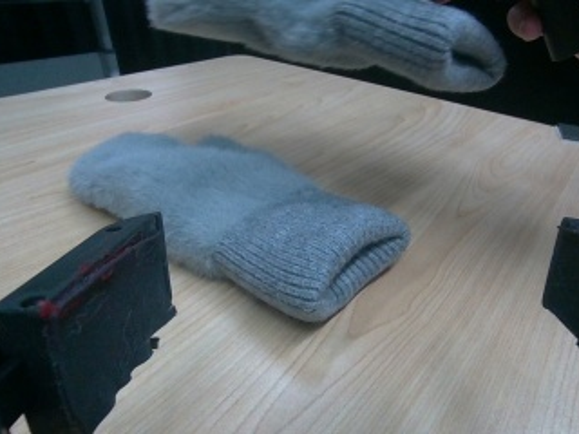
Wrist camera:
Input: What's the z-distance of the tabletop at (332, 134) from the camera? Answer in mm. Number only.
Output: 366
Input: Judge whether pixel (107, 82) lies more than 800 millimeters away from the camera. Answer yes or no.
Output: No.
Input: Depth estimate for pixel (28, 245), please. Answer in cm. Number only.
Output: 22.7
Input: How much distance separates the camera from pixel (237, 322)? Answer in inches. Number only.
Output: 7.0
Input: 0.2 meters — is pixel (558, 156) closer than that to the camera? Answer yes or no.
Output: No.
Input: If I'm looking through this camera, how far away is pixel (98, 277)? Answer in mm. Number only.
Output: 68
